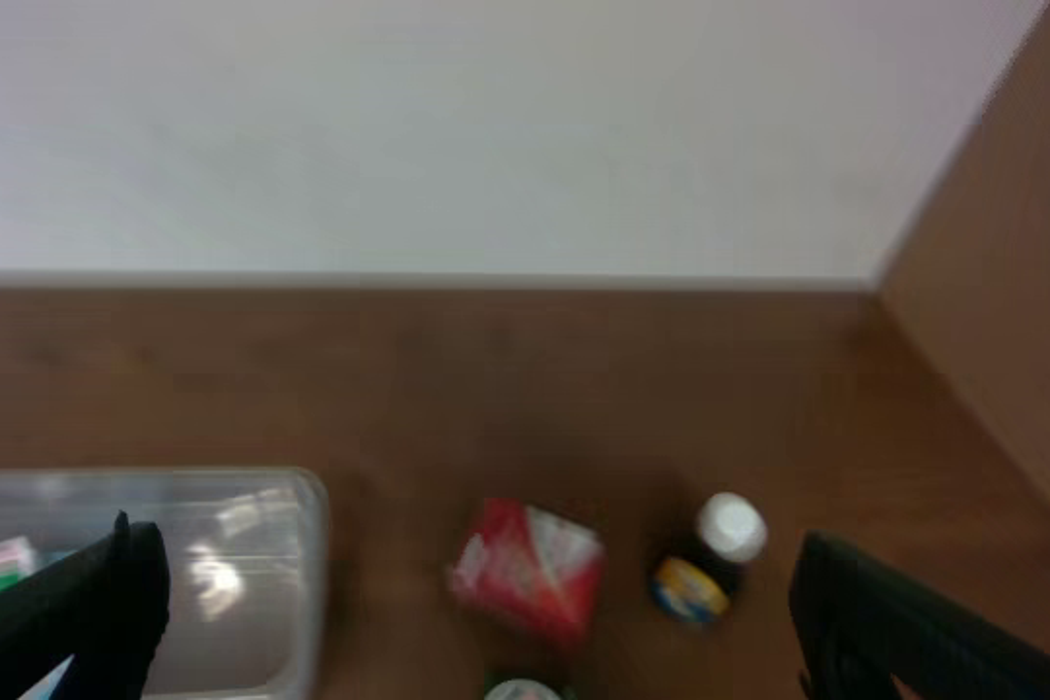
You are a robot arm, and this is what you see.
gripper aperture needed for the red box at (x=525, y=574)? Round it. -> approx. 9 centimeters
